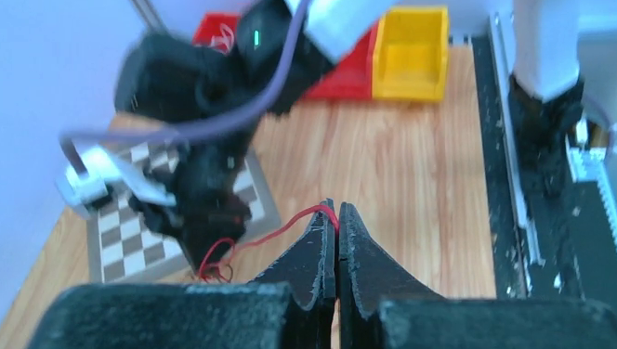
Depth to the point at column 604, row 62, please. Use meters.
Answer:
Its depth is about 0.648 m.
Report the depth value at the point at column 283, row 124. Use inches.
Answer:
28.8 in or so.
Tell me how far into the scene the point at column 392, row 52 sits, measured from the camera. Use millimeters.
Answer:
The camera is 771 mm from the point at column 392, row 52.
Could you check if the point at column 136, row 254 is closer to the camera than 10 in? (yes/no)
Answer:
no
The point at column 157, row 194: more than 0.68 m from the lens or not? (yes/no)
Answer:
no
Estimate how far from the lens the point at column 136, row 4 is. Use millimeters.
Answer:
About 877 mm.
